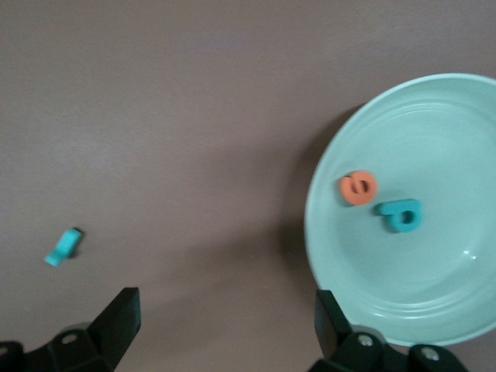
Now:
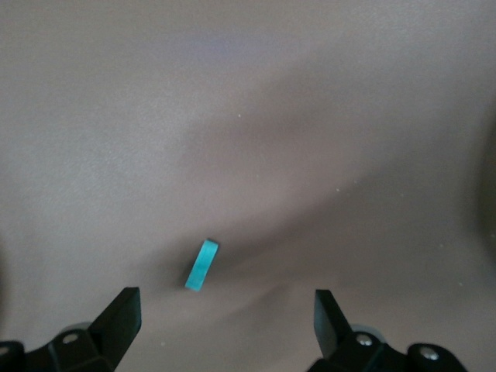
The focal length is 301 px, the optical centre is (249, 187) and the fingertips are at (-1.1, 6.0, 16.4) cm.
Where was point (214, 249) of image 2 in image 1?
[76, 235]
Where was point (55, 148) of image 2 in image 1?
out of view
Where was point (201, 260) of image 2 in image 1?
[63, 242]
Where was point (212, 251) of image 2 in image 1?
[74, 237]
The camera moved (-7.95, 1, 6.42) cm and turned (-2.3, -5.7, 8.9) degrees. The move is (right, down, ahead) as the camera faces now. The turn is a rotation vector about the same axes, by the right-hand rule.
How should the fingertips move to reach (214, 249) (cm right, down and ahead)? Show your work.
Same point in image 1: (76, 235)
Lens distortion: small
With the camera's turn undone = (76, 235) rotated by (2.3, 5.7, -8.9) degrees = (123, 243)
Shift in x = 123 - 214 = -91 px
Pixels from centre = 123 - 249 = -126 px
Depth = (focal length * move right - pixels from centre * move ahead) / shift = (301 * (-7.95) - (-126) * 6.42) / (-91) = (-2392.95 - (-808.92)) / (-91) = -1584.03 / (-91) = 17.4 cm
Right of the camera = (x - centre x) * depth / focal length = (214 - 249) * 17.4 / 301 = -2.0 cm
Down from the camera = (y - centre y) * depth / focal length = (249 - 187) * 17.4 / 301 = 3.6 cm
Offset = (right, down, depth) - fingertips = (-2.0, 3.6, 17.4) - (-1.1, 6.0, 16.4) = (-0.9, -2.4, 1.0) cm
Would closing now pinch that exact spot? no
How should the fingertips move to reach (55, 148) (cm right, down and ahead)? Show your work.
Same point in image 1: out of view, so can't triangulate
Depth: about 16.4 cm
Right of the camera = (x - centre x) * depth / focal length = (55 - 249) * 16.4 / 301 = -10.6 cm
Down from the camera = (y - centre y) * depth / focal length = (148 - 187) * 16.4 / 301 = -2.1 cm
Offset = (right, down, depth) - fingertips = (-10.6, -2.1, 16.4) - (-1.1, 6.0, 16.4) = (-9.5, -8.1, 0.0) cm
Would closing now pinch that exact spot? no
